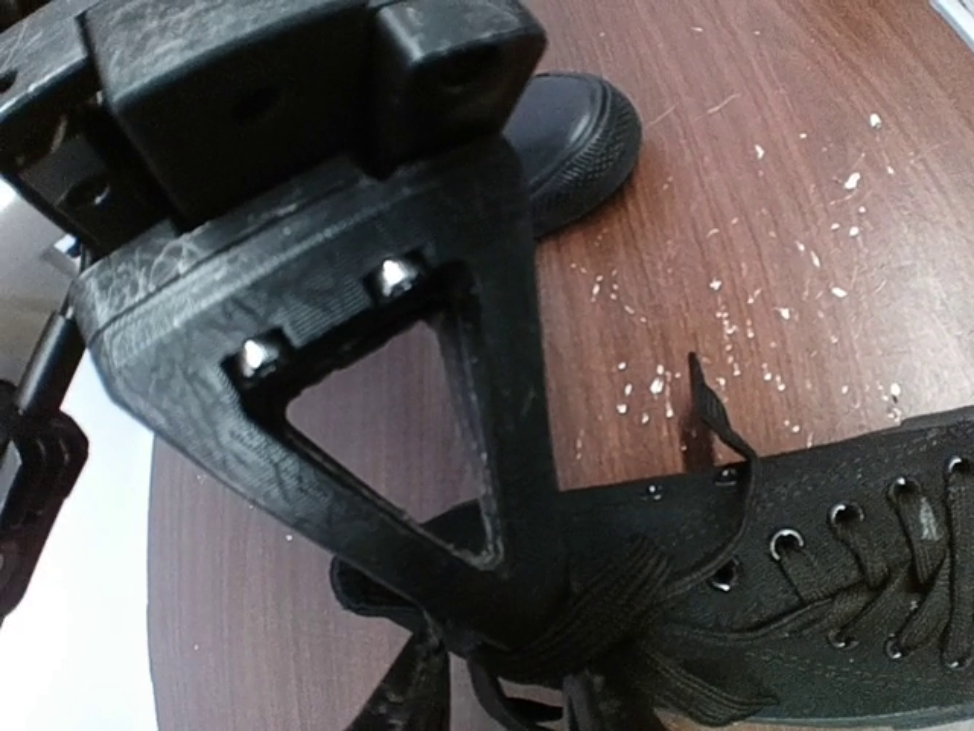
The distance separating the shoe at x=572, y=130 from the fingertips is 178 millimeters.
